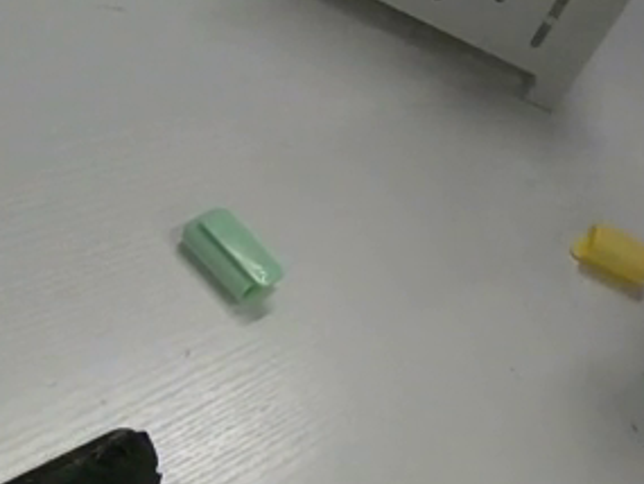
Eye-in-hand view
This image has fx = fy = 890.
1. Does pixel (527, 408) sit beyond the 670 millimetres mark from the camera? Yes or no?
No.
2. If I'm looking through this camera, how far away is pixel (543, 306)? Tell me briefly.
429 millimetres from the camera.
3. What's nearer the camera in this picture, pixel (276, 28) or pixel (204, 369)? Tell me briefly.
Pixel (204, 369) sits closer.
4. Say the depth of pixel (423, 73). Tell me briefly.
That's 515 millimetres.
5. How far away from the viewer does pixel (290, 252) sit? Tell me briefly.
I'd say 398 millimetres.
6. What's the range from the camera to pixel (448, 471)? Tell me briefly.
I'd say 351 millimetres.
